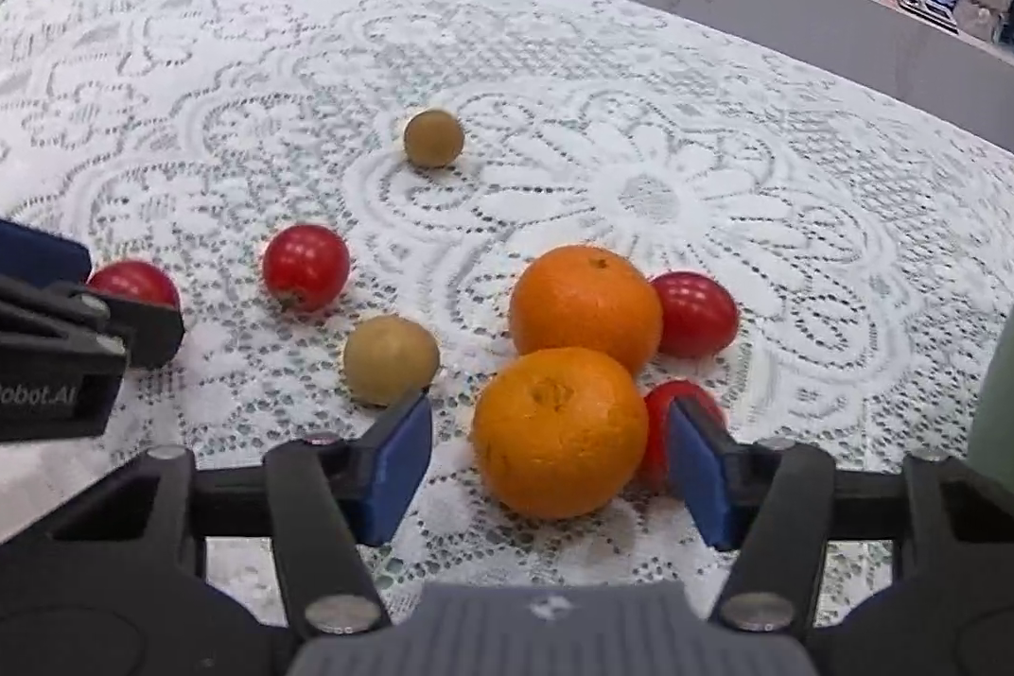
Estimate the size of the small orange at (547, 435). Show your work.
True span ≈ 4.4 cm
Edges: (475, 453), (646, 412)
Apparent span = √((646 - 475)² + (453 - 412)²) = 176 px
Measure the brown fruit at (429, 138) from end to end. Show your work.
True span ≈ 2.6 cm
Edges: (403, 138), (463, 138)
Apparent span = 463 - 403 = 60 px
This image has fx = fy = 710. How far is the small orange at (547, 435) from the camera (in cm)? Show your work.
Depth = focal length · true span / apparent span = 710 · 4.4 / 176 = 17.8 cm
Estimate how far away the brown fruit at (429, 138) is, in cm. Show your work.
Depth = focal length · true span / apparent span = 710 · 2.6 / 60 = 30.8 cm
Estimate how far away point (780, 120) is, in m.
0.43
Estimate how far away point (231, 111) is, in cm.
31.3
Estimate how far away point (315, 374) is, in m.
0.20
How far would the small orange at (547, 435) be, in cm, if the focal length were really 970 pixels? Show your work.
Depth = focal length · true span / apparent span = 970 · 4.4 / 176 = 24.2 cm
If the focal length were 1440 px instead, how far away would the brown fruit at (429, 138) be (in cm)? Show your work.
Depth = focal length · true span / apparent span = 1440 · 2.6 / 60 = 62.4 cm
